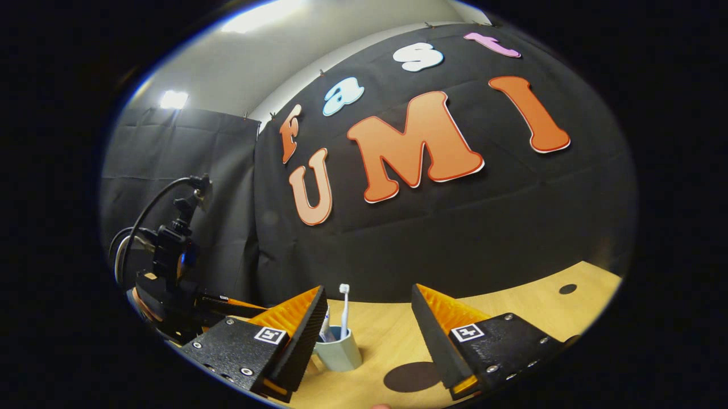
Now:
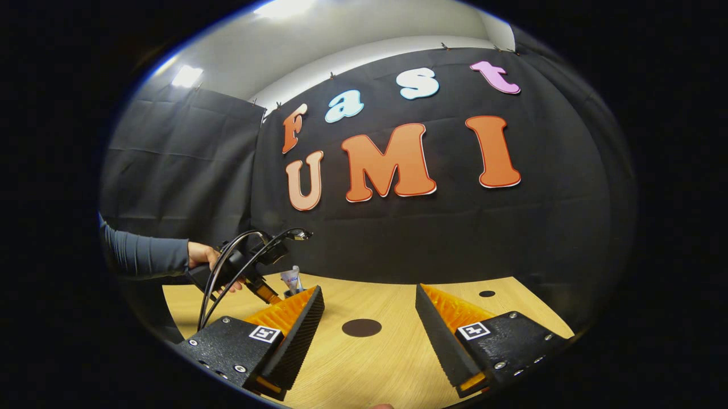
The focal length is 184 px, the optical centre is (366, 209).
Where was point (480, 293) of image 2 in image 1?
[559, 290]
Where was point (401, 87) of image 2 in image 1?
[402, 63]
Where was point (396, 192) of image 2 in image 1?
[432, 177]
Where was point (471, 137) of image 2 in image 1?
[501, 98]
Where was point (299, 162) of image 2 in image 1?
[302, 168]
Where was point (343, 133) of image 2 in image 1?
[346, 122]
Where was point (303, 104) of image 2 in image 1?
[297, 105]
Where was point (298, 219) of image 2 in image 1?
[311, 236]
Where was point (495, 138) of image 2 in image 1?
[527, 97]
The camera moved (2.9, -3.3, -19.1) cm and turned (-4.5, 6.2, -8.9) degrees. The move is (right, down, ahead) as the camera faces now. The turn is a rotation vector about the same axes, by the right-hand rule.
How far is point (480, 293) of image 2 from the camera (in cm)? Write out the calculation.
Match in image 1: (559, 290)
Lens distortion: too large to triangulate
Depth by eye ≈ 41.8 cm
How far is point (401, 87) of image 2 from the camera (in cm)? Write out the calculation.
Match in image 1: (402, 63)
Lens distortion: too large to triangulate
Depth by eye ≈ 61.8 cm
